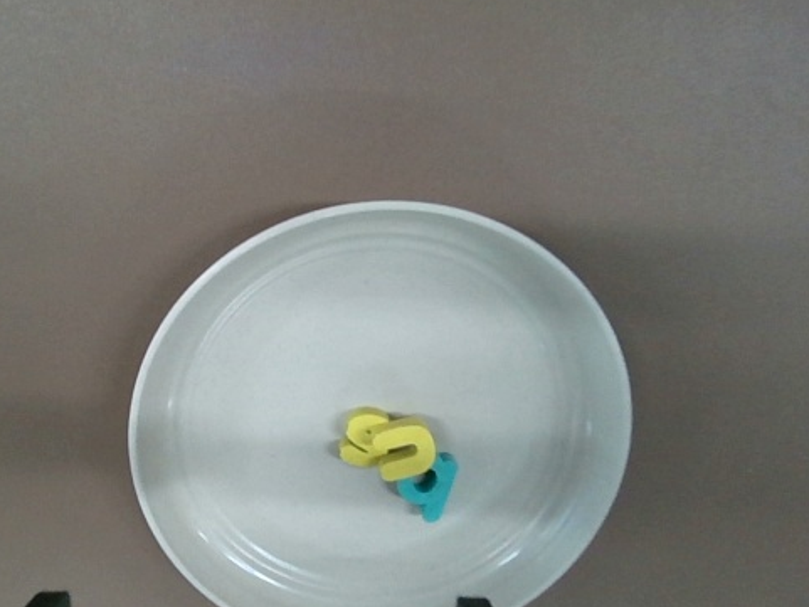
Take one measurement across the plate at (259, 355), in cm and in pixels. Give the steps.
Physical size ≈ 19.7 cm
Edge pixels: (128, 427), (631, 427)
Size in pixels = 631 − 128 = 503 px
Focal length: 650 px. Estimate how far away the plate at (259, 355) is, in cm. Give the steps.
Distance = focal length × physical size / size in pixels = 650 × 19.7 / 503 = 25.5 cm
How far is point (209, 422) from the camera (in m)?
0.28
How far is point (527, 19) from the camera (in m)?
0.23
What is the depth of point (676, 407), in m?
0.28
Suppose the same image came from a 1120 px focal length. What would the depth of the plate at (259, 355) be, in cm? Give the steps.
Distance = focal length × physical size / size in pixels = 1120 × 19.7 / 503 = 43.9 cm
